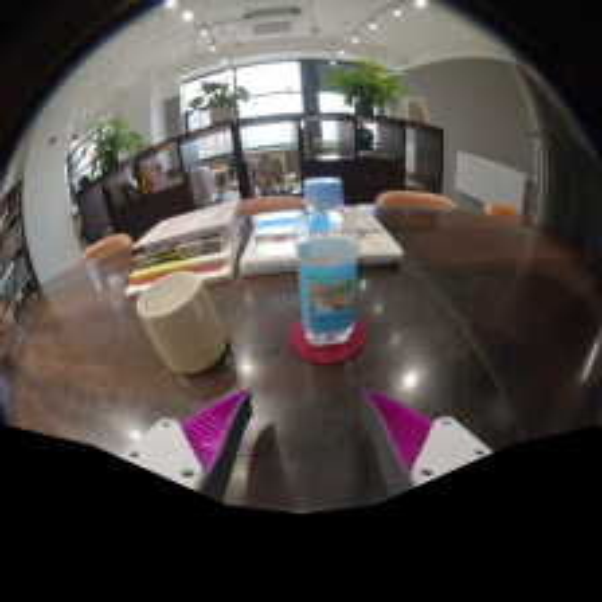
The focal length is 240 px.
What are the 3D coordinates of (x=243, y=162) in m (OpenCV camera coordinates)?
(-0.355, -0.835, 1.218)

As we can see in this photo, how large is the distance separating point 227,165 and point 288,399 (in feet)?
17.859

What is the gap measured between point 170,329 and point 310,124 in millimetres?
5694

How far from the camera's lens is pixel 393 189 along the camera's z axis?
1.453 metres

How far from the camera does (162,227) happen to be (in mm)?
487

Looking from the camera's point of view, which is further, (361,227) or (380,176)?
(380,176)

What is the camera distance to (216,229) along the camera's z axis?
410mm

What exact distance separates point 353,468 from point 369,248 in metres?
0.344

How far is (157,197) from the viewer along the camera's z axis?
1.268m

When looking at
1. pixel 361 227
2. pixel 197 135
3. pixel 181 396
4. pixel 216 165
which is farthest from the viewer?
pixel 216 165

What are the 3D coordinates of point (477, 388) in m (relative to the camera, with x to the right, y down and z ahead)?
(0.192, 0.097, 0.189)

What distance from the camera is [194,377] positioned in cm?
23.9

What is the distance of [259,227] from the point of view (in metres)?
0.488

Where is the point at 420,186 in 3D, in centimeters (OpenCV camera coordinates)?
(95.4, -91.2, 155.2)

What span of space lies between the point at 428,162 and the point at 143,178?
2.208 meters

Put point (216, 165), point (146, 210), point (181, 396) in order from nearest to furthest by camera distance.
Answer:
point (181, 396)
point (146, 210)
point (216, 165)

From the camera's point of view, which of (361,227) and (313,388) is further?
(361,227)

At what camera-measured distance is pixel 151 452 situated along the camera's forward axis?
0.065m

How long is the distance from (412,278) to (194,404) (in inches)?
14.37

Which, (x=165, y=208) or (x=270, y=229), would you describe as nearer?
(x=270, y=229)

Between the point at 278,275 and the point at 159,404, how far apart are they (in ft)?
0.894

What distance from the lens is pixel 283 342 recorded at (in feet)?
0.905

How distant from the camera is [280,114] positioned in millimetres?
1115
